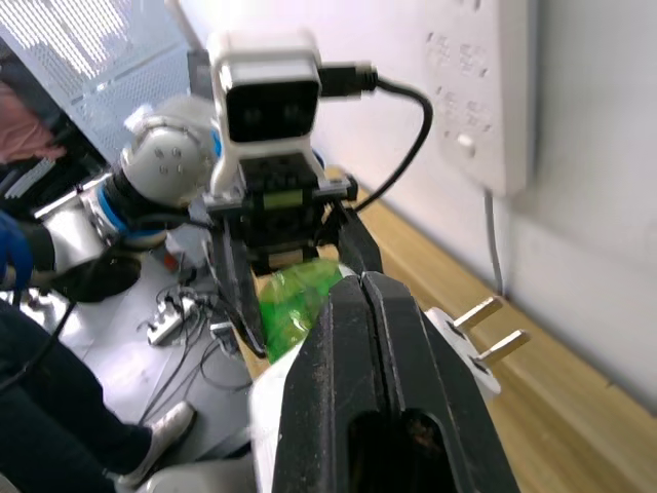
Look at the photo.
From where the picture was taken, point (x=538, y=163) is about 28.9cm away.
Of point (x=530, y=328) and point (x=245, y=125), the one nearer the lens is point (x=245, y=125).
The direct distance between point (x=557, y=101) and point (x=172, y=438) works out to 135.0cm.
The scene depth at point (x=572, y=457) is 32.5cm.
